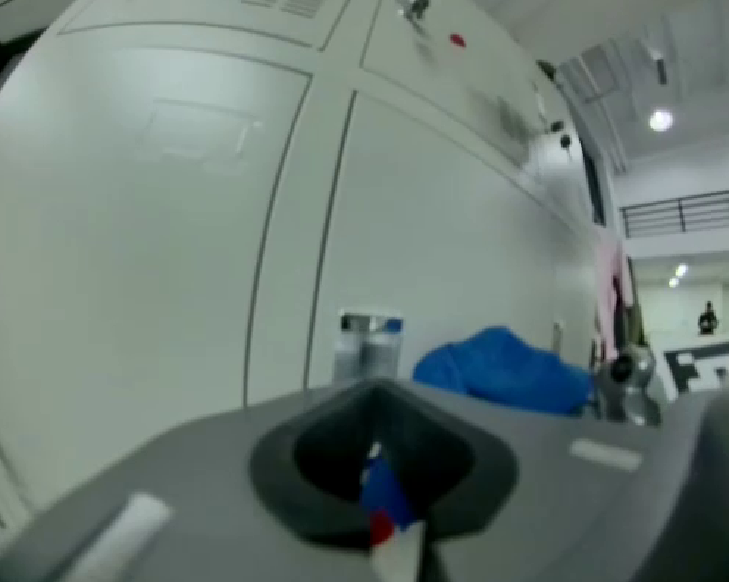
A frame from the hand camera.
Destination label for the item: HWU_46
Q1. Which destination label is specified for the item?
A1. The specified destination label is HWU_46.

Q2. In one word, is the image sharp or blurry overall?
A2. Blurry

Q3. Straight-line distance, pixel (353, 272) to the cloth at (503, 369)?
A3. It comes to 4.0 in.

Q4. Estimate depth: the cloth at (503, 369).
A4. The cloth at (503, 369) sits about 4.3 in away.

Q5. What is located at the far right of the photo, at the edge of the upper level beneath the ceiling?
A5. A dark metal railing.

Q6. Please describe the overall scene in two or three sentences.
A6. The view looks past a grey gripper with a dark opening towards large, pale panels with dark seams. A bright blue, fabric-like item lies beyond the gripper, and a pink garment-like item hangs further to the right. In the background is a white interior with ceiling lights and an upper level.

